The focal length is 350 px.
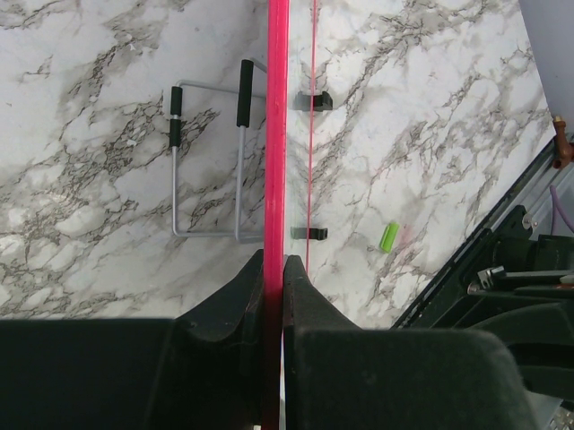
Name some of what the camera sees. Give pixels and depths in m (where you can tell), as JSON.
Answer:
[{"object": "board", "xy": [277, 143], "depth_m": 0.103}, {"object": "wire stand", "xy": [239, 170]}]

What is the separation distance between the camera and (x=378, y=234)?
1.582 ft

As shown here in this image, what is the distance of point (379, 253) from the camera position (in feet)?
1.599

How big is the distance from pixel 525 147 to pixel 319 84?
0.448 metres

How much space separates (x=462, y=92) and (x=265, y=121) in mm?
342

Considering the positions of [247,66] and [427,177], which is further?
[427,177]

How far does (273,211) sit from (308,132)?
0.328m

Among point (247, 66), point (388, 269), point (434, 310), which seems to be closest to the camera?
point (247, 66)

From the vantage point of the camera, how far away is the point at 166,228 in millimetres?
350

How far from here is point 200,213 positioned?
14.31 inches

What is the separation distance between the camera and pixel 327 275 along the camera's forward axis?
1.472 ft

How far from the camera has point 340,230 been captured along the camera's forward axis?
17.78 inches

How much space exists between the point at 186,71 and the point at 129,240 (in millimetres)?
174

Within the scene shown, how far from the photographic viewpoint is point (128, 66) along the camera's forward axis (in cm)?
31.9

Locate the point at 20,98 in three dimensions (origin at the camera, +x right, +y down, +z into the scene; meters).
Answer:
(-0.221, -0.099, 0.285)

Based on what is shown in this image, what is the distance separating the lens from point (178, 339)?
0.038m

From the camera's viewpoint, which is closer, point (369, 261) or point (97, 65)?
point (97, 65)

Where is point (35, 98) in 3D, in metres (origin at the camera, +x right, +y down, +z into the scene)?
(-0.212, -0.101, 0.290)
